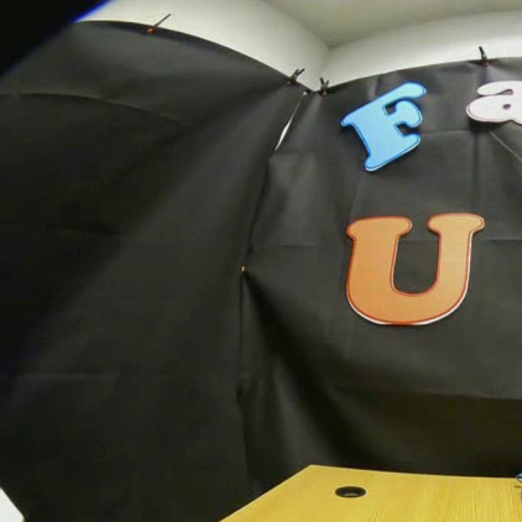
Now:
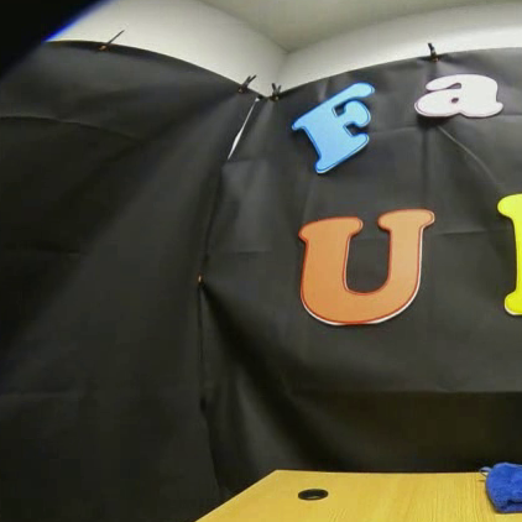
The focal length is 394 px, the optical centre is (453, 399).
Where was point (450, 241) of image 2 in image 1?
[499, 248]
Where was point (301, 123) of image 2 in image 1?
[350, 119]
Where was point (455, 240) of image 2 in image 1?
[504, 247]
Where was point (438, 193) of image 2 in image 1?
[488, 199]
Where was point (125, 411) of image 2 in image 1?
[159, 397]
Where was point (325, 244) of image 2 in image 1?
[373, 242]
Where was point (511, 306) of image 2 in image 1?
out of view
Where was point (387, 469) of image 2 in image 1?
[423, 470]
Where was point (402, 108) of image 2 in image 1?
[453, 111]
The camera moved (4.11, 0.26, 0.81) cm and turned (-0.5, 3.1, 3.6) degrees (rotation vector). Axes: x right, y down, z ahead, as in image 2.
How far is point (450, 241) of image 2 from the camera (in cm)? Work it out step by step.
Same point in image 1: (499, 248)
Lens distortion: too large to triangulate
Depth by eye ~ 79.5 cm
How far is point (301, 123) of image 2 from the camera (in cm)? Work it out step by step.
Same point in image 1: (350, 119)
Lens distortion: too large to triangulate
Depth by eye ~ 82.4 cm
